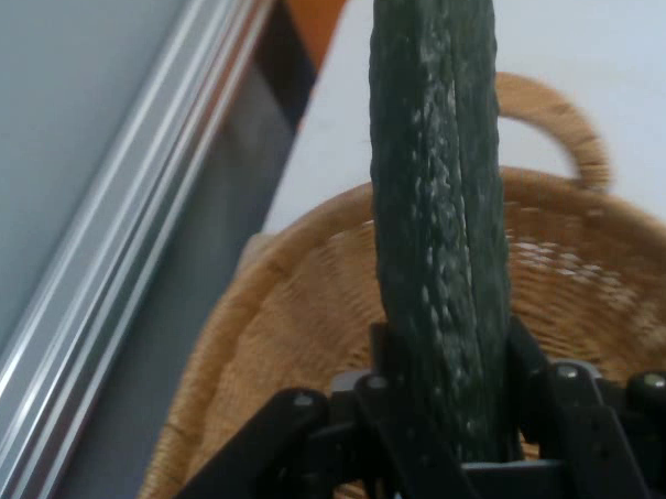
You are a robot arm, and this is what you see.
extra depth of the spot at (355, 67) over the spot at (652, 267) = 249 millimeters
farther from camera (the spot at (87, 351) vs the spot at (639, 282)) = the spot at (87, 351)
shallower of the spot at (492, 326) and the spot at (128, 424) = the spot at (492, 326)
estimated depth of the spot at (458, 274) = 156 millimeters
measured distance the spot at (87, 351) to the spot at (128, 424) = 207 millimeters
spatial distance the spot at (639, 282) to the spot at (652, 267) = 12 millimeters
